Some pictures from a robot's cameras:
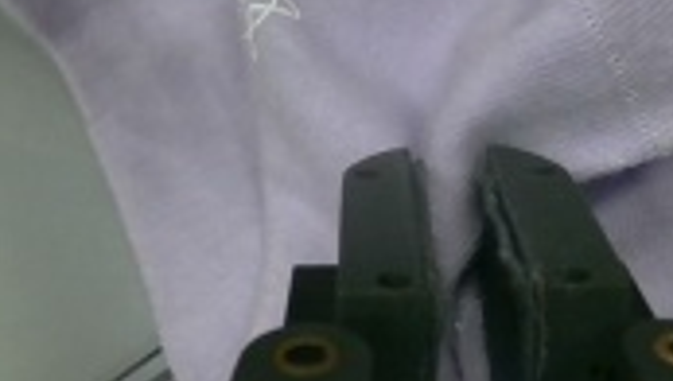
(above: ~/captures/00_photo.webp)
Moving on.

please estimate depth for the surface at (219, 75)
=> 137 mm
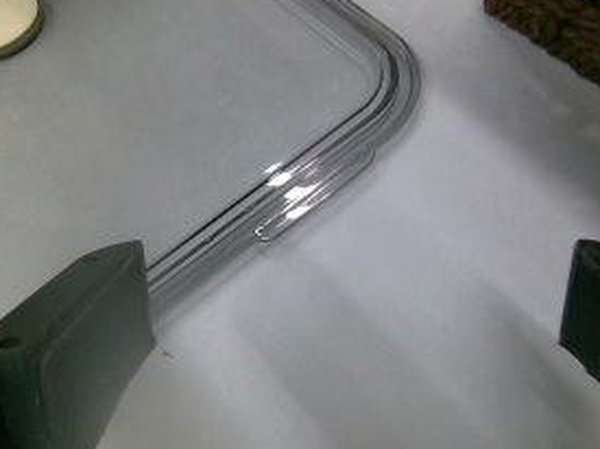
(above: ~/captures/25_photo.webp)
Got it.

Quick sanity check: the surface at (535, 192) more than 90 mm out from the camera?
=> yep
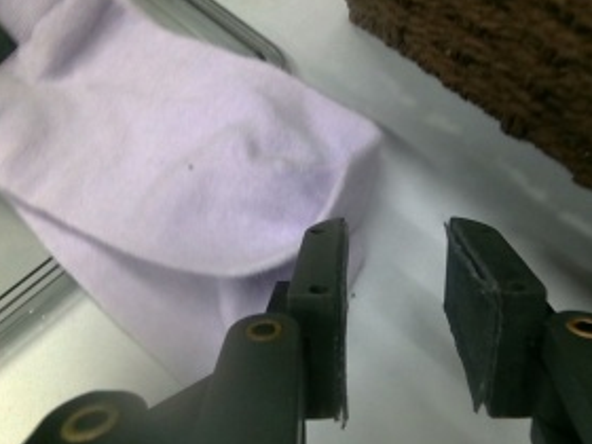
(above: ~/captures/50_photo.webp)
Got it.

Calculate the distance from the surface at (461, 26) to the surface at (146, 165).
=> 106 mm
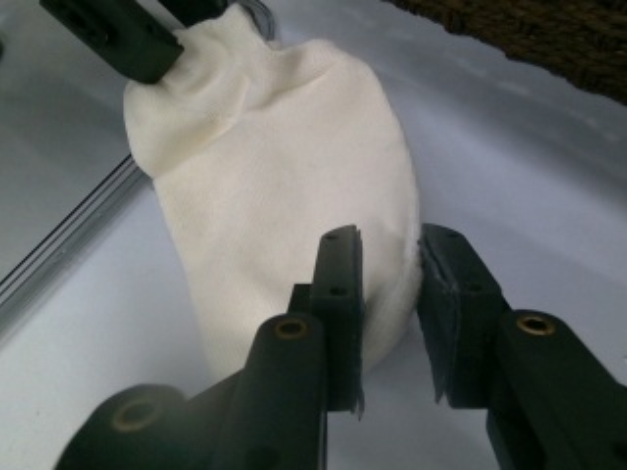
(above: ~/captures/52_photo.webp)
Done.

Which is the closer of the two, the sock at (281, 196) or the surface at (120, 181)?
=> the sock at (281, 196)
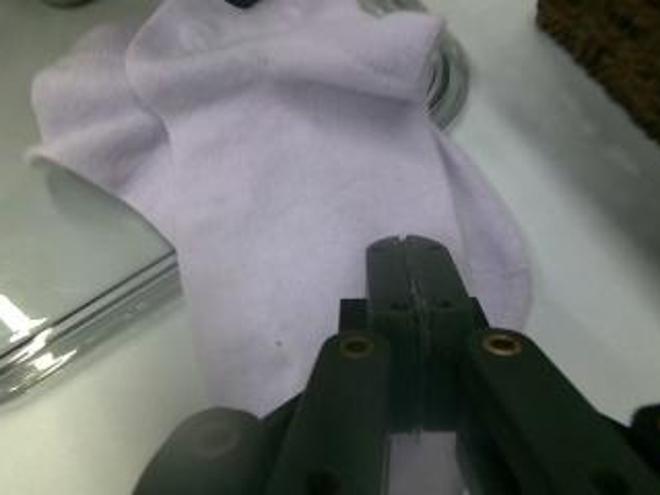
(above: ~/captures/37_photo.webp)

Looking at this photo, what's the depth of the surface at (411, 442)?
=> 87 mm
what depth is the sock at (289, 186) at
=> 123 mm
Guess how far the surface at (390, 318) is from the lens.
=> 74 mm
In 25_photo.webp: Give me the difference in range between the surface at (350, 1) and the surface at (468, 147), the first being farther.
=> 33 mm
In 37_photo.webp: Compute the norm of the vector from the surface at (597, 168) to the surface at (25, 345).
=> 184 mm
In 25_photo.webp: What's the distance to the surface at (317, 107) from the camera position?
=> 151 mm
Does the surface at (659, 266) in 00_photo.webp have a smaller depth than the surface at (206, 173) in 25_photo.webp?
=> yep
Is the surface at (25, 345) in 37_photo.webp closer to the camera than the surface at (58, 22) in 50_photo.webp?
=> yep
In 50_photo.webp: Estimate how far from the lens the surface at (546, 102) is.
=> 121 mm
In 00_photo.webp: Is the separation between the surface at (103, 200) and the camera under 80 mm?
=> nope
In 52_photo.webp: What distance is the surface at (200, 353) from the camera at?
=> 140 mm
